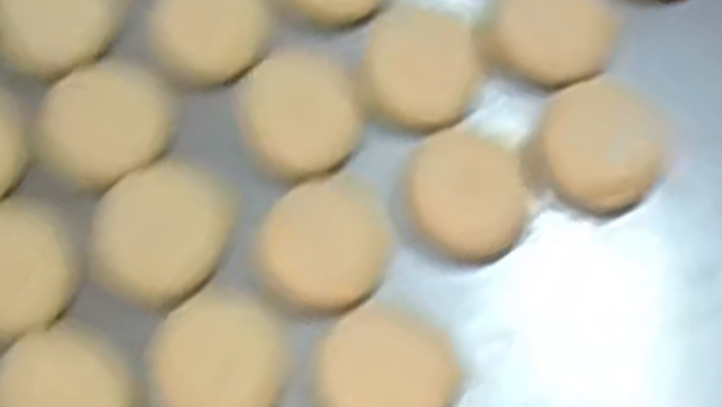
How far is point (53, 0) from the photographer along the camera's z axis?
2.115 feet

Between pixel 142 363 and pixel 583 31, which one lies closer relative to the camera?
pixel 142 363

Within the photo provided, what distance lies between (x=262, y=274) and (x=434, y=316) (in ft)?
0.30

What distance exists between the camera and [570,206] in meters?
0.62

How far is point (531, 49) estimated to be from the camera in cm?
64.5

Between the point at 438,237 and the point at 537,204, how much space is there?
54mm

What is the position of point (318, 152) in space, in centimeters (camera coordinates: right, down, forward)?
(-2.2, -2.7, 61.7)

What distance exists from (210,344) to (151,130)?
117mm

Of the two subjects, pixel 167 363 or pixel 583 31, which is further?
pixel 583 31

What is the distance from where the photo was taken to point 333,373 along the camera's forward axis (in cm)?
58.9

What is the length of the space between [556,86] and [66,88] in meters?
0.26

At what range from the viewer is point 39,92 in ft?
2.04

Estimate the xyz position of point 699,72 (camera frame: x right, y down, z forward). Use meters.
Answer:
(0.180, -0.070, 0.646)

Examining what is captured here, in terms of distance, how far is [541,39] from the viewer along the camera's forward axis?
25.43 inches

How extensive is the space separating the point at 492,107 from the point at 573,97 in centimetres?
4.2

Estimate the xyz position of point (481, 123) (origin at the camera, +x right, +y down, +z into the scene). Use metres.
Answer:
(0.063, -0.042, 0.627)

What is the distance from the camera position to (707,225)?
0.62 metres

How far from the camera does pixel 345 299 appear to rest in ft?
1.97

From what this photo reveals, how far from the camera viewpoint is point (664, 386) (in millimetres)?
607

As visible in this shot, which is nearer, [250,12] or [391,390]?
[391,390]

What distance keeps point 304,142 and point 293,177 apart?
0.064ft
